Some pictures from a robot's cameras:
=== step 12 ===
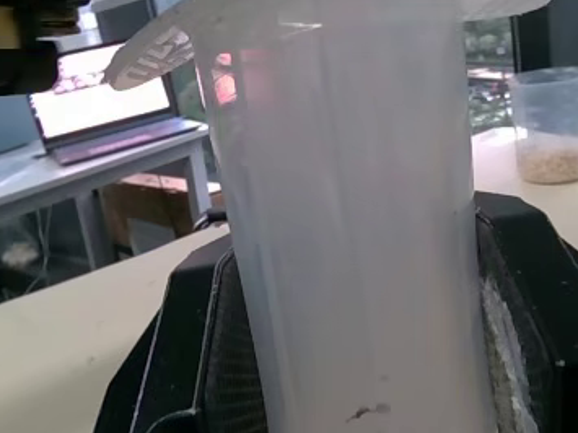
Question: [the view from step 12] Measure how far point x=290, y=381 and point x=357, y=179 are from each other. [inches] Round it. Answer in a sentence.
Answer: A string stretched from point x=290, y=381 to point x=357, y=179 would measure 1 inch.

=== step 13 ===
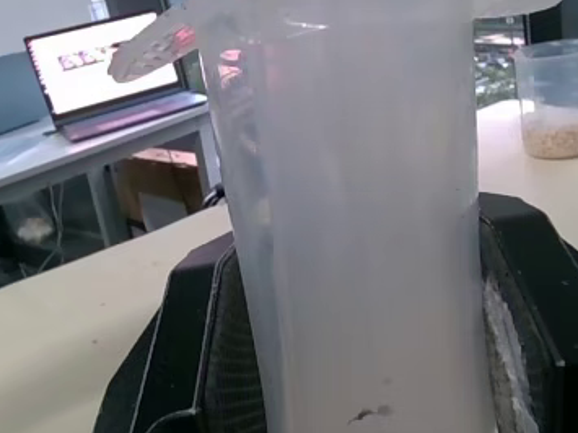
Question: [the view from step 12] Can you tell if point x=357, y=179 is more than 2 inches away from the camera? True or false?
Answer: true

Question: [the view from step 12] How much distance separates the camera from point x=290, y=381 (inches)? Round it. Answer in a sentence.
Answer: The depth of point x=290, y=381 is 3 inches.

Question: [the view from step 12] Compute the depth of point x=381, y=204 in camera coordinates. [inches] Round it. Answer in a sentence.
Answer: The camera is separated from point x=381, y=204 by 3 inches.

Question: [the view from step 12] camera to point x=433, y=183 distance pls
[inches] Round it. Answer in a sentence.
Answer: Point x=433, y=183 sits 3 inches from the camera.

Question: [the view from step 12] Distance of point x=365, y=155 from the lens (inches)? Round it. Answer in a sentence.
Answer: Point x=365, y=155 sits 3 inches from the camera.

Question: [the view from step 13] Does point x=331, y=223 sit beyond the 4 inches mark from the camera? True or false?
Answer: false

